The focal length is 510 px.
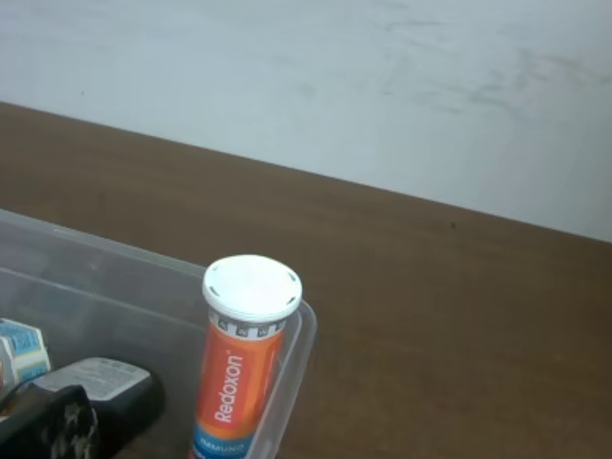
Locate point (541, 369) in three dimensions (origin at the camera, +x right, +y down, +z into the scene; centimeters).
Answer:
(18.2, 10.8, 38.4)

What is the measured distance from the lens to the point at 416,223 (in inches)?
22.19

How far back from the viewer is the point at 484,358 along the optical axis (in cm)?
38.4

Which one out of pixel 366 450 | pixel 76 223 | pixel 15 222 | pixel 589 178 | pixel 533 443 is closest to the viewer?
pixel 15 222

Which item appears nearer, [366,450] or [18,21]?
[366,450]

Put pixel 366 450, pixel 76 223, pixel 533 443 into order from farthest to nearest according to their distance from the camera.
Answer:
pixel 76 223 → pixel 533 443 → pixel 366 450

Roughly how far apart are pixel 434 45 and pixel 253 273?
1.444 feet

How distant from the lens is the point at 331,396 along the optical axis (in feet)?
1.079

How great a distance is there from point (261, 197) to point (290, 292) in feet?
1.236

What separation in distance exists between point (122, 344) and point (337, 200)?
1.100ft

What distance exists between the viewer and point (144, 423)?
0.257m

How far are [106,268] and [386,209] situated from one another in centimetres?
36.7

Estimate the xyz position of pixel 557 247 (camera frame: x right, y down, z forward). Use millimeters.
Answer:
(291, 21, 574)

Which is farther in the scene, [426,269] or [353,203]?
[353,203]

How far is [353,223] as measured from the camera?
53.8 centimetres

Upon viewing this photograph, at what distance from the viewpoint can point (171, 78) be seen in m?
0.604

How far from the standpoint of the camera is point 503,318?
434mm

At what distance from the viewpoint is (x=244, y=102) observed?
604 millimetres

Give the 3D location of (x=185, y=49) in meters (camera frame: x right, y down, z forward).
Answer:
(-0.134, -0.202, 0.585)

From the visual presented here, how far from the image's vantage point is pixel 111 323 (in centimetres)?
28.5

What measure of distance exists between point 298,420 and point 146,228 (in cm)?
23.4

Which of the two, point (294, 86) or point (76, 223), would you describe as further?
point (294, 86)

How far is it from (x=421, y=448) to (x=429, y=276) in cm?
19.6
